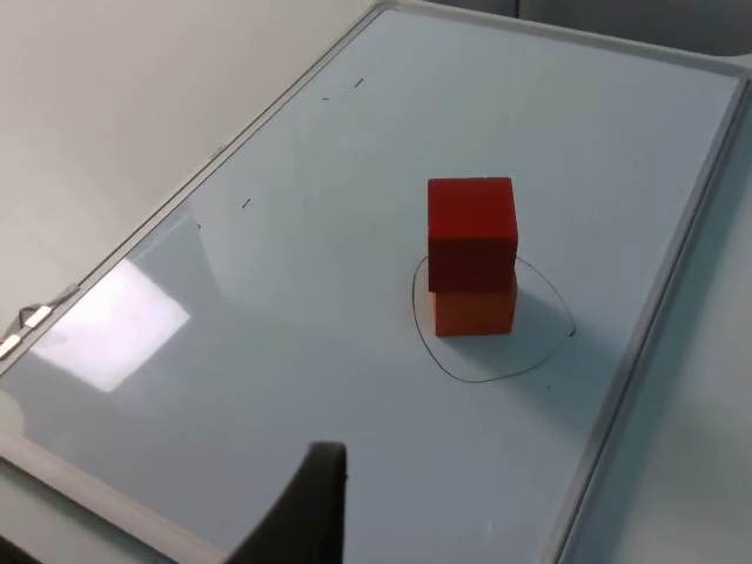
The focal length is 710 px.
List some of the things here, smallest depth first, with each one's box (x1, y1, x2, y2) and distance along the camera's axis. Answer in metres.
- red cube: [428, 177, 518, 293], 0.400 m
- orange cube: [434, 274, 517, 337], 0.454 m

